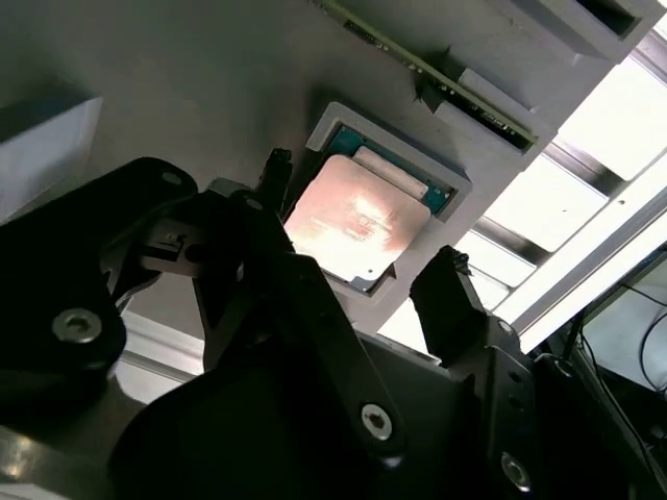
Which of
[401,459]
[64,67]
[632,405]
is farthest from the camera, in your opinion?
[632,405]

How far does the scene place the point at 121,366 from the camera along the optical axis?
0.738ft

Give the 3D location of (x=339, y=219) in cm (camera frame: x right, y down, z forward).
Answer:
(0.3, -1.0, 14.7)

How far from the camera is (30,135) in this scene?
11.3 centimetres

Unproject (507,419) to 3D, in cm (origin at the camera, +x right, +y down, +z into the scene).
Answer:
(3.3, 3.2, 7.7)

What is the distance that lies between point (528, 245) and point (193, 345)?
171 millimetres

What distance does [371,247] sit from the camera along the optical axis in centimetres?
15.3

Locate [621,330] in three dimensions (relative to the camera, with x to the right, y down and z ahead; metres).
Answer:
(0.823, 0.235, 1.161)

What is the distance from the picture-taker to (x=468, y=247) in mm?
179

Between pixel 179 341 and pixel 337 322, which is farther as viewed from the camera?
pixel 179 341

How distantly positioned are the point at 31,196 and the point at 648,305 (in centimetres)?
137.7

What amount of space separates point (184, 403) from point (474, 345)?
3.02 inches

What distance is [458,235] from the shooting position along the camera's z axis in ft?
0.550

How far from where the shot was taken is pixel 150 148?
15.0 cm

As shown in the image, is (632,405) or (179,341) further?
(632,405)

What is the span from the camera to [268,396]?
0.222ft

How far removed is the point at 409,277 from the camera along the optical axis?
0.589 ft

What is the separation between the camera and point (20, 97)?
0.141m

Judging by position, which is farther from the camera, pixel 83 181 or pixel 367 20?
pixel 83 181

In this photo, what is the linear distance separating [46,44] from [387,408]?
0.151 meters

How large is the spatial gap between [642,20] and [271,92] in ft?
0.345

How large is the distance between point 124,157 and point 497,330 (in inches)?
5.50

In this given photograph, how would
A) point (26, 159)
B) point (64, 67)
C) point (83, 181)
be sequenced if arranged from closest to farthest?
point (26, 159)
point (64, 67)
point (83, 181)
